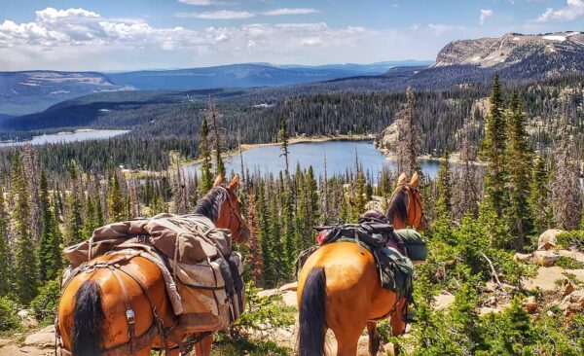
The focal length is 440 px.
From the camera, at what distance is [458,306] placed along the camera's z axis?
6738mm

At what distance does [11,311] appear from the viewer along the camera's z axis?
12.9 m

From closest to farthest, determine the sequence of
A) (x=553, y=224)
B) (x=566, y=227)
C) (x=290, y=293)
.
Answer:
(x=290, y=293) < (x=566, y=227) < (x=553, y=224)

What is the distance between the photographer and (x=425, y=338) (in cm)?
673

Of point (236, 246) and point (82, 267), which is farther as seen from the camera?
point (236, 246)

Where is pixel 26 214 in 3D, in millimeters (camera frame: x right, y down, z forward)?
(-35875, 4937, 59938)

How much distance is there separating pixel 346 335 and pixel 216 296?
1852mm

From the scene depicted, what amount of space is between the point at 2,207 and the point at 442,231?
6443cm

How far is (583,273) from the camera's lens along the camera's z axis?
13.1 metres

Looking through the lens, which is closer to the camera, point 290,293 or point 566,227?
point 290,293

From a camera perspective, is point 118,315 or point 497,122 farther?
point 497,122

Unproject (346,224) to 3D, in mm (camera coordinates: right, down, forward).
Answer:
(854, 731, 7008)

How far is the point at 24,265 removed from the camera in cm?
3712

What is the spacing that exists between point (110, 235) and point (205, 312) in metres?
1.69

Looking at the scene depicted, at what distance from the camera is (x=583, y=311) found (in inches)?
316

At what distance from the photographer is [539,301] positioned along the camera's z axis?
33.1 ft

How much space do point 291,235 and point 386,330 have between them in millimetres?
45039

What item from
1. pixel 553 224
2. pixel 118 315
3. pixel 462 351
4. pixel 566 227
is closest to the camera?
pixel 118 315

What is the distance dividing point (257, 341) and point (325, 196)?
62738 millimetres

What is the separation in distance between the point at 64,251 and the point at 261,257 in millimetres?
38952

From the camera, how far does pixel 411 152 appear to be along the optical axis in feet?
91.2

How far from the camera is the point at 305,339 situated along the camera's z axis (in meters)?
5.75

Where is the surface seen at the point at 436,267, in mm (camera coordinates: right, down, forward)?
(4008, 2497, 12289)
